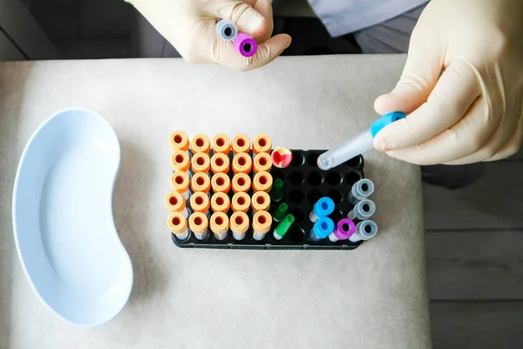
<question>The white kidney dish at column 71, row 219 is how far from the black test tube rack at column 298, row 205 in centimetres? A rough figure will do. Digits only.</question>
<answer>24</answer>
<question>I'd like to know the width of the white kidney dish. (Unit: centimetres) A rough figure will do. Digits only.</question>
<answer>10</answer>
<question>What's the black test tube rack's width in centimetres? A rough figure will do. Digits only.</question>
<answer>12</answer>
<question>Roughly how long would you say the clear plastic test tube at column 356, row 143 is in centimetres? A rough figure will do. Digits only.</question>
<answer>10</answer>
